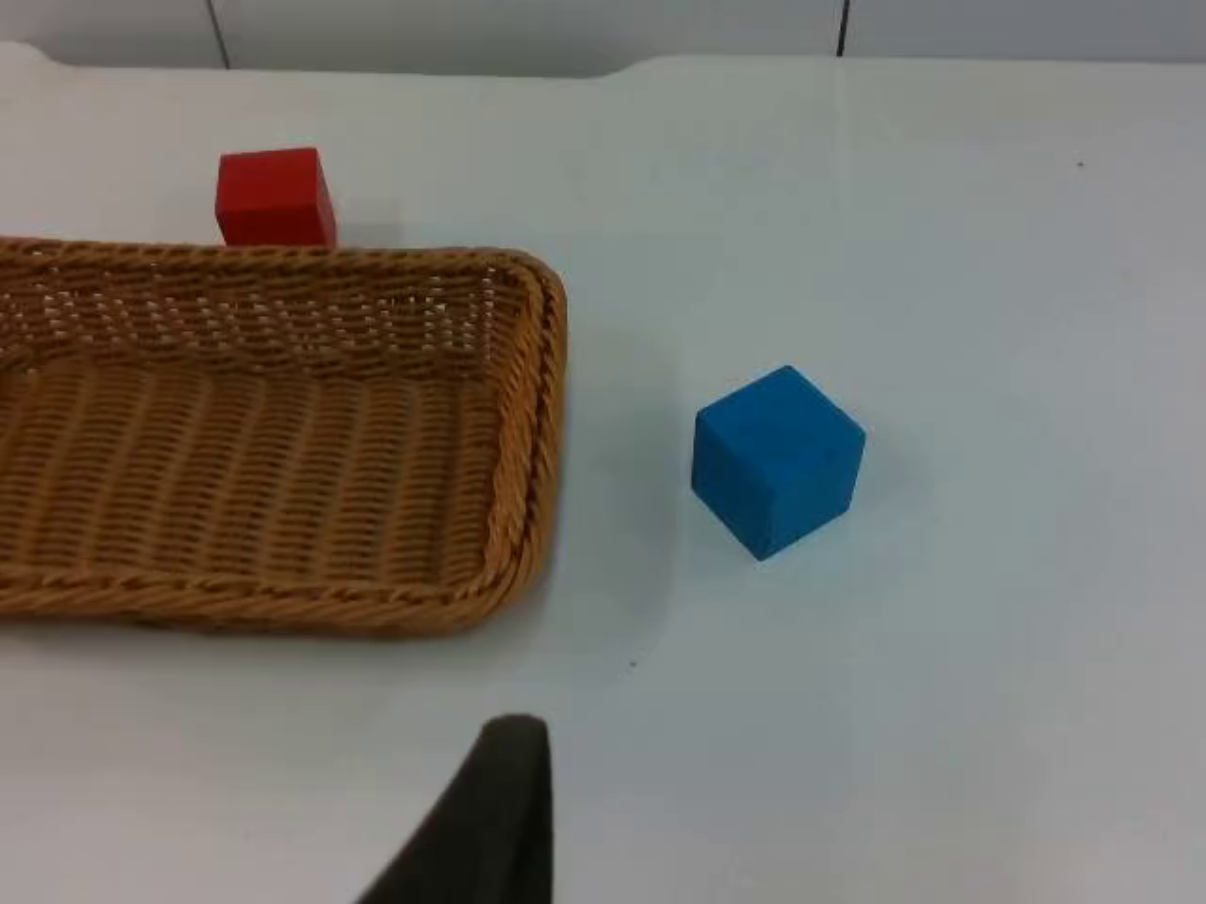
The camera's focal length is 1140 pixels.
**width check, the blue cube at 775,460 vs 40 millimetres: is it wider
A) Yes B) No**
A

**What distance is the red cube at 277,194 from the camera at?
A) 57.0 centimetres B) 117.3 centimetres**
A

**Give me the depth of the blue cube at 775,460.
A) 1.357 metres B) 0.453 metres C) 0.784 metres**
B

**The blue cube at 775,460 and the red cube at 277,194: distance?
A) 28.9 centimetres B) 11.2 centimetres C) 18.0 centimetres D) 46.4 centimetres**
A

